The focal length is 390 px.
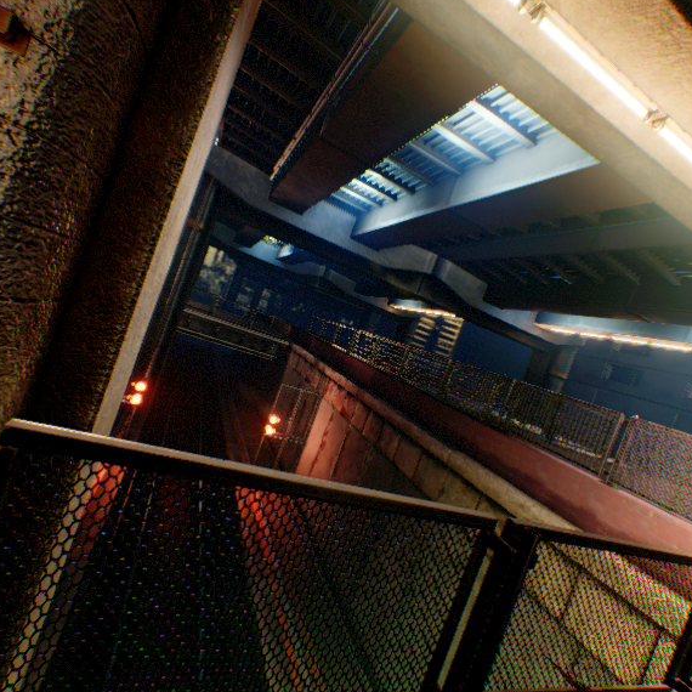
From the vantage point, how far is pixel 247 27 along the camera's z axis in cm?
341

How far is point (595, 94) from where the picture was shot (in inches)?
213

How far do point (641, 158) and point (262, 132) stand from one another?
16.0m

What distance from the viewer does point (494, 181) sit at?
12.6 m

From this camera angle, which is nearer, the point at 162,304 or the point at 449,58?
the point at 449,58

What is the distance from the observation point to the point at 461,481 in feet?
30.1

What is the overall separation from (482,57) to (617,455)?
275 inches

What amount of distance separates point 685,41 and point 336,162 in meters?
11.3

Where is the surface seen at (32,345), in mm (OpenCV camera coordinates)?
(-1789, -4, 2212)

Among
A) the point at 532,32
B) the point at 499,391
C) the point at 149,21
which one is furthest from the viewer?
the point at 499,391

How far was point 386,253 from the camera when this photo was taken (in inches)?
1004

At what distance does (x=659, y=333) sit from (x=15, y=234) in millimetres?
28354

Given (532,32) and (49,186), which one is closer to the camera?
(49,186)

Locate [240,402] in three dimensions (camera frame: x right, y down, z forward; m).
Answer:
(-8.47, 4.54, 31.32)

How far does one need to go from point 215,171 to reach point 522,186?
653 inches

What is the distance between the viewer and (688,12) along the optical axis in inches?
160

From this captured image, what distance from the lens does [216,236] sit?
45.8 meters

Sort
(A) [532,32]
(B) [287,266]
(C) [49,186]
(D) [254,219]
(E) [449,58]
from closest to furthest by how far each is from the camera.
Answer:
(C) [49,186]
(A) [532,32]
(E) [449,58]
(D) [254,219]
(B) [287,266]

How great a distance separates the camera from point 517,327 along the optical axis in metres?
30.2

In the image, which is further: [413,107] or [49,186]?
[413,107]

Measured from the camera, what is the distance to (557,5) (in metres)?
4.39

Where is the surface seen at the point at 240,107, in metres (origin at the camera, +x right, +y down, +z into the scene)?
(-4.47, -10.14, 16.42)

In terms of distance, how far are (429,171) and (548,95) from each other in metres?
9.83
